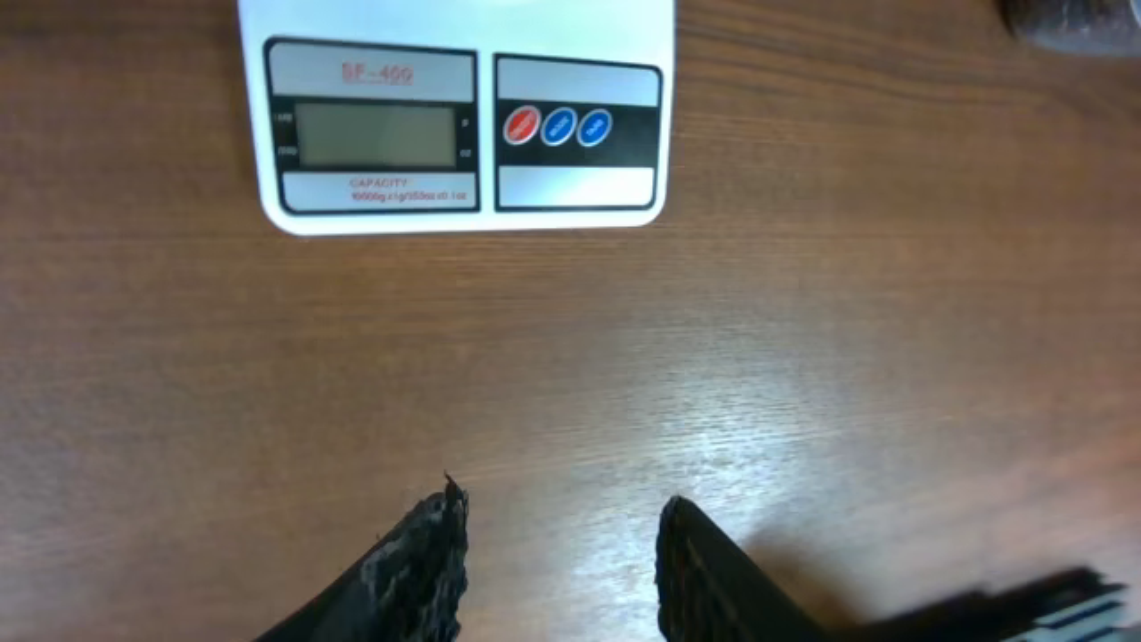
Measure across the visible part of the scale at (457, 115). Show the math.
Actual size ≈ 15.2 cm
Opposite edges: (252, 117), (671, 117)
Size in the image = 671 - 252 = 419 px
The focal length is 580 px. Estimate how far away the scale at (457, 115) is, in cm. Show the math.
Distance from the camera = focal length × actual size / size in the image = 580 × 15.2 / 419 = 21.0 cm
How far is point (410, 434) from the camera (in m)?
0.24
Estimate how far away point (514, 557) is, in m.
0.26
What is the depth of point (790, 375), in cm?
29.8
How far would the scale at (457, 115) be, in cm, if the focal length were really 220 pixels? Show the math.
Distance from the camera = focal length × actual size / size in the image = 220 × 15.2 / 419 = 8.0 cm
